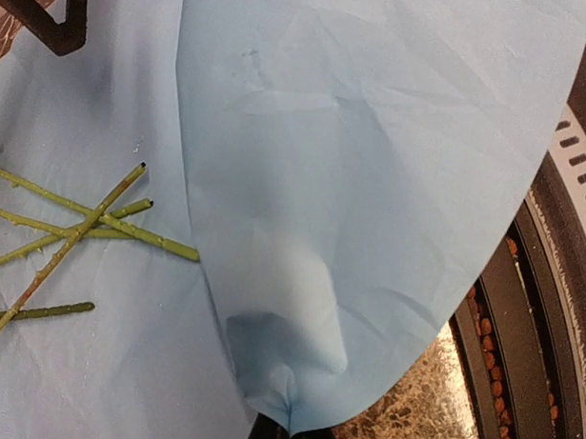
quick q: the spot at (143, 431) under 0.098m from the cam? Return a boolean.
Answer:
false
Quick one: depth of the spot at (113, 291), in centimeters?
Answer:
15.6cm
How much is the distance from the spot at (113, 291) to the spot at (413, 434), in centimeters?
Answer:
16.5cm
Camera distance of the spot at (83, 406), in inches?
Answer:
5.5in
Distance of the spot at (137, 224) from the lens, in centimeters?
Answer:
16.4cm
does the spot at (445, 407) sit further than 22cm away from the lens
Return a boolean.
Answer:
false
